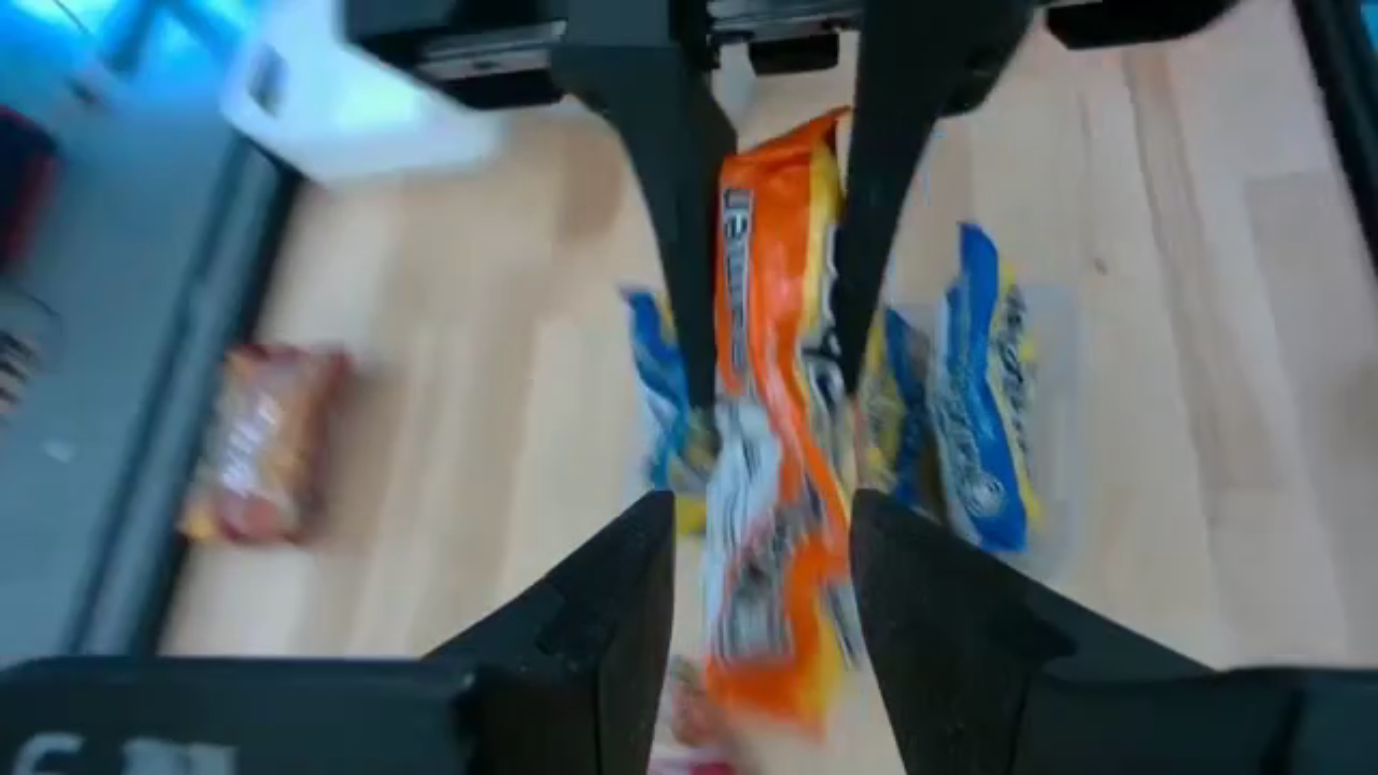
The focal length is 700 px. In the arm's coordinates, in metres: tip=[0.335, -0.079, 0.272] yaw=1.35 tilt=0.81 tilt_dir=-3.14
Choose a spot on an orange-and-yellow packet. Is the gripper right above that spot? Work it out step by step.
Orange-and-yellow packet: at (782, 483)
Going straight down, the gripper lands at: (785, 561)
Offset right in the picture ≈ 0.001 m
Offset up in the picture ≈ 0.016 m
Picture right, in the arm's axes = (cos(yaw), sin(yaw)) = (cos(1.35), sin(1.35)) = (0.219, 0.976)
Picture up, in the arm's axes = (-sin(yaw), cos(yaw)) = (-0.976, 0.219)
Move = offset right * picture right + offset up * picture up = 0.001 * (0.219, 0.976) + 0.016 * (-0.976, 0.219) = (-0.015, 0.004) m
Goal = tip + move = (0.335, -0.079) + (-0.015, 0.004) = (0.320, -0.075) m
Length of the move = sqrt((-0.015)^2 + 0.004^2) = 0.016 m
Lined up (within 0.02 m)? 0.016 < 0.02, so yes
